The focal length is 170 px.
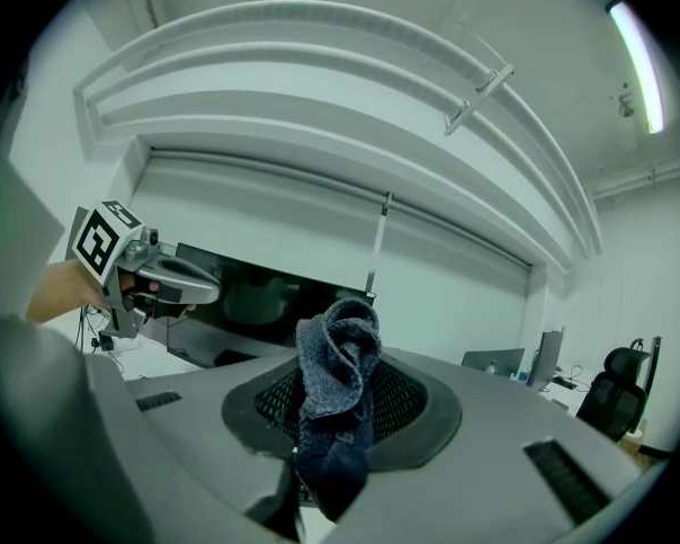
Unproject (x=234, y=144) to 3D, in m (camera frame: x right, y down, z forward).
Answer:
(-0.597, -0.706, 0.726)

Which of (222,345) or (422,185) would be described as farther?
(422,185)

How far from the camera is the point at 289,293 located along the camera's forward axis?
46.8 cm

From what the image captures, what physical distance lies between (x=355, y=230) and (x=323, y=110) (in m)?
0.67

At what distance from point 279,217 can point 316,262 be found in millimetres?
326

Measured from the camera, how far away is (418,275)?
100.9 cm

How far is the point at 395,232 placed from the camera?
993 mm

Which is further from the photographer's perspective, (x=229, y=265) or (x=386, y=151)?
(x=386, y=151)

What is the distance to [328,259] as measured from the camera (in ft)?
3.04

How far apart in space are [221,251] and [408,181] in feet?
3.55

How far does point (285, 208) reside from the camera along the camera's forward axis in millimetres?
894

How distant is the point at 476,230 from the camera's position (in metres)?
1.03

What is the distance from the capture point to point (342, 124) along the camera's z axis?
727 millimetres

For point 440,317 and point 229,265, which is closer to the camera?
point 229,265

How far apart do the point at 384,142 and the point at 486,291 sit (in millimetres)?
1330

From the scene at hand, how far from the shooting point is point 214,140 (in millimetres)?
684

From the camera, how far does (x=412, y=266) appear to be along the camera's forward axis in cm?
100.5

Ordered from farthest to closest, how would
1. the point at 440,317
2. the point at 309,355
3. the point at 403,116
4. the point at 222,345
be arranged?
the point at 440,317
the point at 403,116
the point at 222,345
the point at 309,355

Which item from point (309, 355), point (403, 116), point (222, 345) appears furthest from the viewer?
point (403, 116)

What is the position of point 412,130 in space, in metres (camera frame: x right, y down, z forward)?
(0.372, -0.728, 0.672)

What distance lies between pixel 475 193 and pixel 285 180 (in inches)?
48.01

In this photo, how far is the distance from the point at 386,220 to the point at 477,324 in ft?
3.59

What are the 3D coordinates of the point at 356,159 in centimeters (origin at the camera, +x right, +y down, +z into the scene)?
(7.9, -55.5, 74.0)
